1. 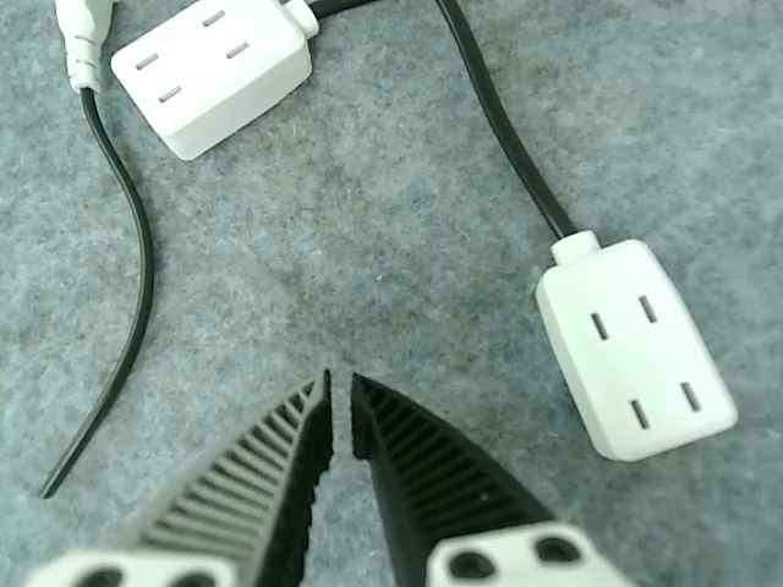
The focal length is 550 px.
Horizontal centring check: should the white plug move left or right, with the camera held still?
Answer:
Left
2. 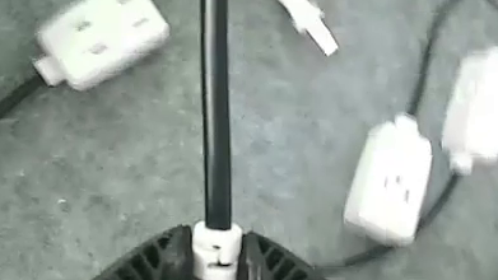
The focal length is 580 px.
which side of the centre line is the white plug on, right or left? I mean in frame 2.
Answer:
Left
